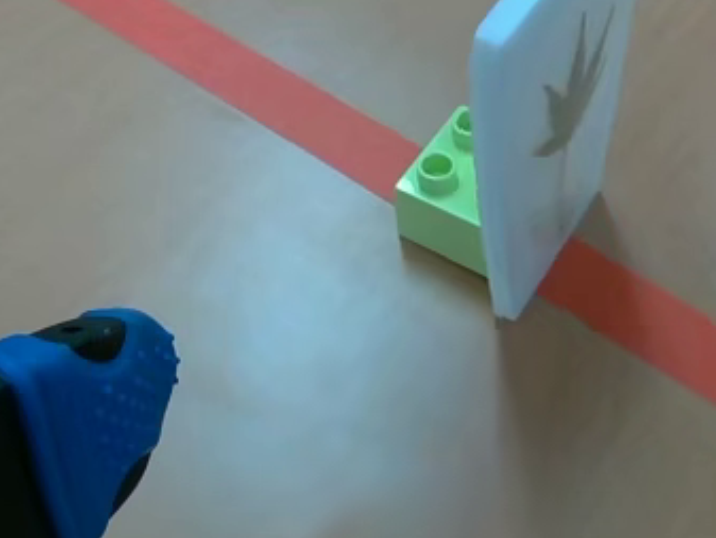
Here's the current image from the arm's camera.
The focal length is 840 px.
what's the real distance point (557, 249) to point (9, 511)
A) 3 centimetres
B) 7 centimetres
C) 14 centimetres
C
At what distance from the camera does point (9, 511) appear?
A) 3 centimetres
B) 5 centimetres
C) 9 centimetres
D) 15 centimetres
C
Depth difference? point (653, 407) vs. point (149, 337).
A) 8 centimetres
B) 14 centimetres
A
